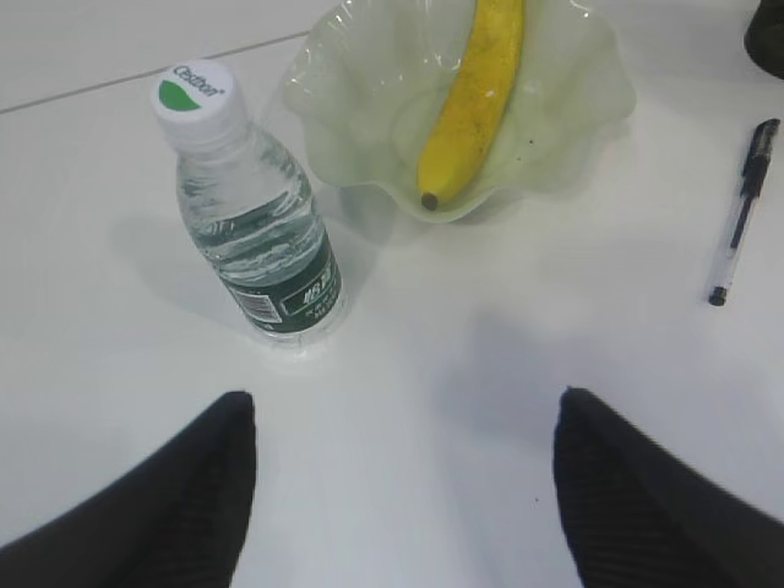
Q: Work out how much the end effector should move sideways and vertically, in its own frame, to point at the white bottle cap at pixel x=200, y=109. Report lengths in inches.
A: It's 2.7in to the left and 2.0in up.
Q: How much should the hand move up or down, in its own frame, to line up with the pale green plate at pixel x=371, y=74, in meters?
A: Go 0.051m up.
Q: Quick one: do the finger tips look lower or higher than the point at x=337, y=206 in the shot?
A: In the shot, the finger tips appear lower than the point at x=337, y=206.
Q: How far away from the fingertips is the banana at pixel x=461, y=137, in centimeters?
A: About 28.3cm straight-line.
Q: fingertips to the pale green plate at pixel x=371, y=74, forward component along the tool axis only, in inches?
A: 14.2in ahead.
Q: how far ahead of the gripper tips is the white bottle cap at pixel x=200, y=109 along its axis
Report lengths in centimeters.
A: Something like 11.4cm.
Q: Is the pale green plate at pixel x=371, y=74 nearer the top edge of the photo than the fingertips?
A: Yes.
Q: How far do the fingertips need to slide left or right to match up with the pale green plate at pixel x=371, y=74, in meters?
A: 0.020m to the left, more or less.
